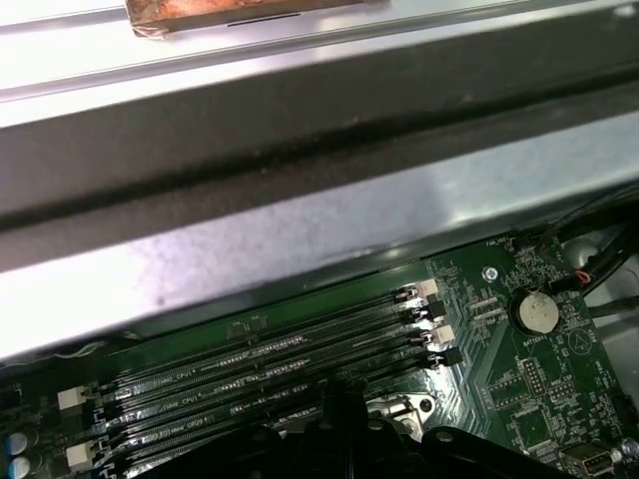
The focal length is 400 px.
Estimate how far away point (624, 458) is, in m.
0.182
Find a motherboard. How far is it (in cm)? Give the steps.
Pixel: (464, 328)
Edges: (82, 357), (606, 356)
Size in pixels = √((606 − 82)² + (357 − 356)²) = 524 px
Physical size ≈ 24.5 cm
Depth = focal length × physical size ÷ size in pixels = 400 × 24.5 ÷ 524 = 18.7 cm
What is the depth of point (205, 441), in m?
0.165
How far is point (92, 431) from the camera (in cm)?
14.9
